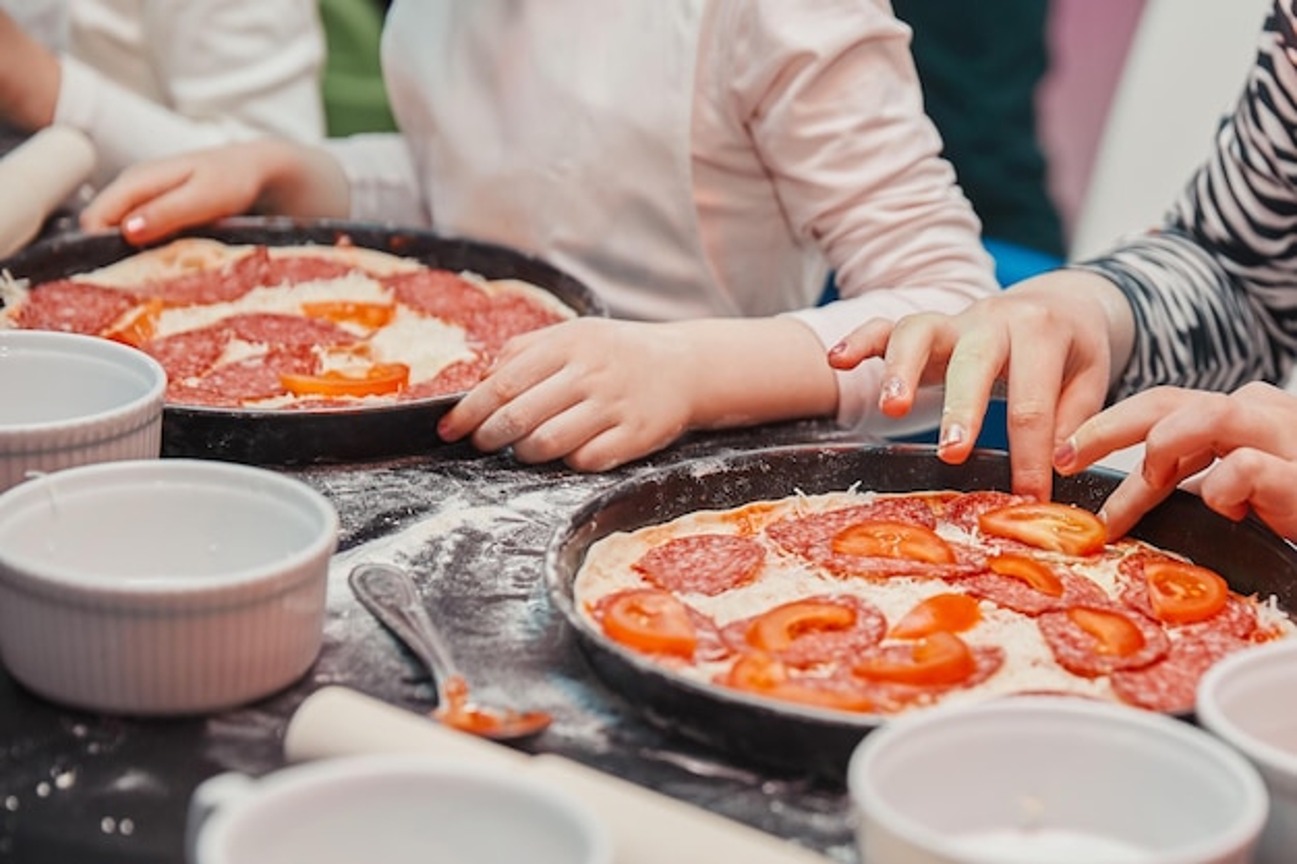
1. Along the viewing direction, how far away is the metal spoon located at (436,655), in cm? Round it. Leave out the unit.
96
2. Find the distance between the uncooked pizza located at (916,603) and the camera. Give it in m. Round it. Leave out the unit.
1.03
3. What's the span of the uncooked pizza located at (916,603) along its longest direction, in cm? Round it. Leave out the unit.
27
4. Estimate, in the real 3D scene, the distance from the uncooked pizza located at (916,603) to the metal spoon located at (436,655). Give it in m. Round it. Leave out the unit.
0.19
